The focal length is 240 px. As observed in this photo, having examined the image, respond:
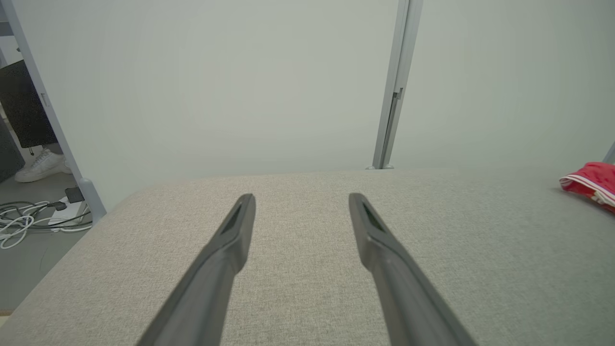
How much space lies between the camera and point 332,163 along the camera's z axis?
0.824 meters

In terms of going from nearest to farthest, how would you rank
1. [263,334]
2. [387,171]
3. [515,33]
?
[263,334], [387,171], [515,33]

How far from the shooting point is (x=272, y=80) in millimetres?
675

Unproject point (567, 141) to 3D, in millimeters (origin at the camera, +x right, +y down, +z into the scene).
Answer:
(1040, -165, 898)

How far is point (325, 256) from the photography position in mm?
283

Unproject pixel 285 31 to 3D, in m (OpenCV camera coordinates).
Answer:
(-0.064, -0.405, 0.621)

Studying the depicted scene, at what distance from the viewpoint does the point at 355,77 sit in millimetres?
699

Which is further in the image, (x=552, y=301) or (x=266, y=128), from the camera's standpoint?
(x=266, y=128)

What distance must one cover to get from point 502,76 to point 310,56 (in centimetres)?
64.0

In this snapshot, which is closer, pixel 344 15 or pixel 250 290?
pixel 250 290

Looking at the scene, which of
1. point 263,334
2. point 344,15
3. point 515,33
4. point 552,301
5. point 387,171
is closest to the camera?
point 263,334

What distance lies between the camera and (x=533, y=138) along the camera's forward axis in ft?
2.872

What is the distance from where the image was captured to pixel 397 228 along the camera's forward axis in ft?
1.075

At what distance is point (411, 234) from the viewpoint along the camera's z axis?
318mm

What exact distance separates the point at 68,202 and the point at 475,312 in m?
1.488

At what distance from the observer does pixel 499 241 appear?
309mm

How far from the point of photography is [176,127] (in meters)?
0.700

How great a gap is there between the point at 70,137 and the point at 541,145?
165.4cm

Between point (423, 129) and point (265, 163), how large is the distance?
0.558 m

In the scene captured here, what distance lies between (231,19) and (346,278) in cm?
66.9

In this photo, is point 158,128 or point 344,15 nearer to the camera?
point 344,15

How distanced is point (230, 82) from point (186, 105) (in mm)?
147

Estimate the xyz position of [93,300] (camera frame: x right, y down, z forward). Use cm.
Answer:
(-22.9, 12.5, 23.5)
